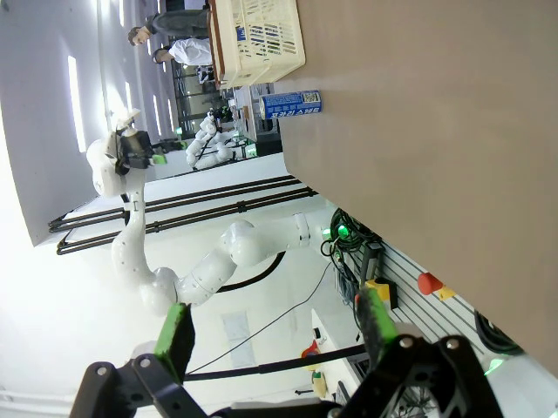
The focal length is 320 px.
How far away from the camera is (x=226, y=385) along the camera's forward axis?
2429mm

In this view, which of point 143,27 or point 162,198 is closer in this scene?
point 162,198

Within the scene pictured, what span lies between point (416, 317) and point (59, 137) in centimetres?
297.2

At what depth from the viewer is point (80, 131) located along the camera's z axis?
273.5cm

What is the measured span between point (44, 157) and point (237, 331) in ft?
6.978

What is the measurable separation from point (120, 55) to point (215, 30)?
4610 mm

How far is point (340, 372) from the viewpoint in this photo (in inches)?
40.78

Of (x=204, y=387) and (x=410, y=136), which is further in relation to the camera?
(x=204, y=387)

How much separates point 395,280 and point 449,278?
438mm

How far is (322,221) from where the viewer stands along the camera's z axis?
102.5cm

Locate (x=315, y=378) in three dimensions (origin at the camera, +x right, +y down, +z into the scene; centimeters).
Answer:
(17.2, 77.4, 134.2)

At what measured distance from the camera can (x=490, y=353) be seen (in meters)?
0.413

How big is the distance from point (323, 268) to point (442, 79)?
204.7cm

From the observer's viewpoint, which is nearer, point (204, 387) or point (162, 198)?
point (162, 198)

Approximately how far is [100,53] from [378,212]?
14.019 feet

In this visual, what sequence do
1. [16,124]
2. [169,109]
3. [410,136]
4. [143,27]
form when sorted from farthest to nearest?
1. [169,109]
2. [143,27]
3. [16,124]
4. [410,136]

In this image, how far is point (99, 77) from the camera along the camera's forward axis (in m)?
3.256

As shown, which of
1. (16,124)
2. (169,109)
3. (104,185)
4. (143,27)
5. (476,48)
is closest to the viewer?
(476,48)

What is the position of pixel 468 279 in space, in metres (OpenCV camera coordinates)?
(0.223, 0.076, 0.317)

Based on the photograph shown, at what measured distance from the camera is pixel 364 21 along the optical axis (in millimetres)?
411

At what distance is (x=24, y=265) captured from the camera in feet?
5.668

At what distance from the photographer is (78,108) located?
8.856 feet

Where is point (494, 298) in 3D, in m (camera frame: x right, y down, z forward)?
(0.233, 0.090, 0.275)
